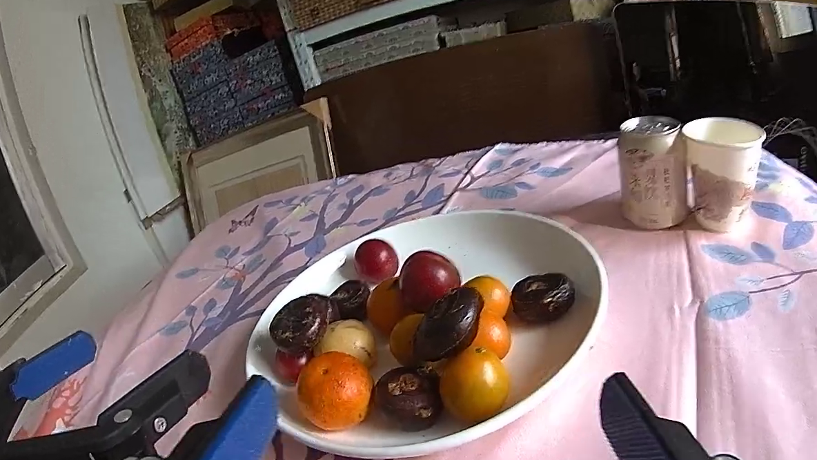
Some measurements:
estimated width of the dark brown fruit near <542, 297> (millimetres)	42
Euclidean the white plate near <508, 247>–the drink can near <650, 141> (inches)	5.9
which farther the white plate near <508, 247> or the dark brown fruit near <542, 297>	white plate
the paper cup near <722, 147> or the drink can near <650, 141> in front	paper cup
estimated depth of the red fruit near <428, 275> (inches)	10.0
